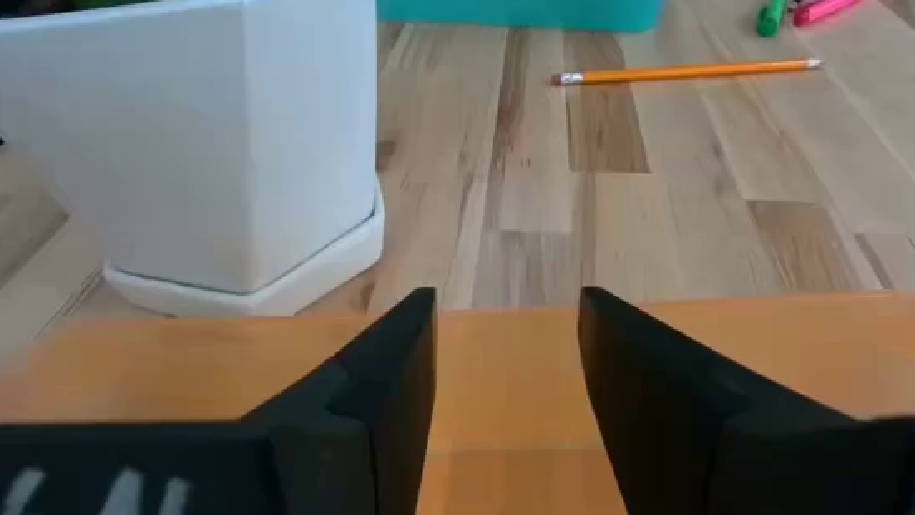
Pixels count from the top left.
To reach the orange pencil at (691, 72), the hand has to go right.
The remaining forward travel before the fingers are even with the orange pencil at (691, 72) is 28.6 cm.
